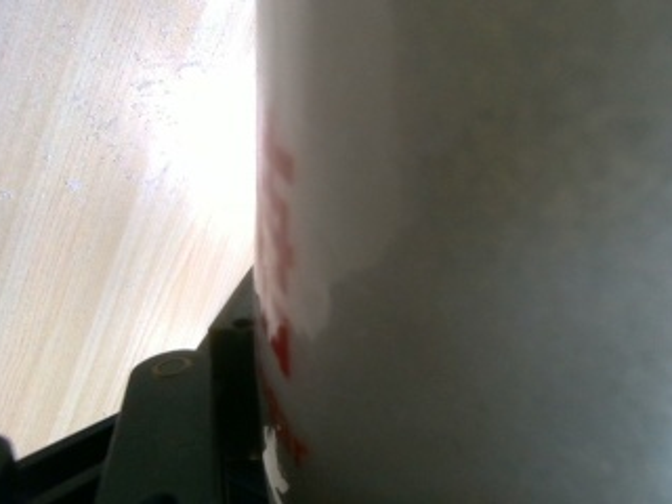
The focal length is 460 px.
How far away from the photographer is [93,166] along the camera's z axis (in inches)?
8.05

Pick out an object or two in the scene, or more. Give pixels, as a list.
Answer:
- bag (544,261)

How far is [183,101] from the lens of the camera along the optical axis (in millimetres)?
235

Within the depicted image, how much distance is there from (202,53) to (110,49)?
0.181 feet

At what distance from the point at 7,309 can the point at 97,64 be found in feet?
0.355

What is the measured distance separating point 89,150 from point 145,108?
0.108 ft

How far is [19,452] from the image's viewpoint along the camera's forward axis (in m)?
0.254

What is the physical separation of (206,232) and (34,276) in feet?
0.404

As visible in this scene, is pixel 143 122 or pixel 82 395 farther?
pixel 82 395

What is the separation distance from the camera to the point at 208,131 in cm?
26.6

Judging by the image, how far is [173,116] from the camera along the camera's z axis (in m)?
0.233

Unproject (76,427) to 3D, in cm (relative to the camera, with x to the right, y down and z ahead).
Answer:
(-15.7, 10.7, 28.9)

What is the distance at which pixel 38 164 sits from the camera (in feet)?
0.594

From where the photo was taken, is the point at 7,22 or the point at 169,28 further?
the point at 169,28

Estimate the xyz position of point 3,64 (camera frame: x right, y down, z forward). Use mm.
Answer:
(-105, -60, 153)

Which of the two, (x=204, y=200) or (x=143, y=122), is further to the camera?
(x=204, y=200)

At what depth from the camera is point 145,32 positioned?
194 mm

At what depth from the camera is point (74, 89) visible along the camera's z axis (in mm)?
179
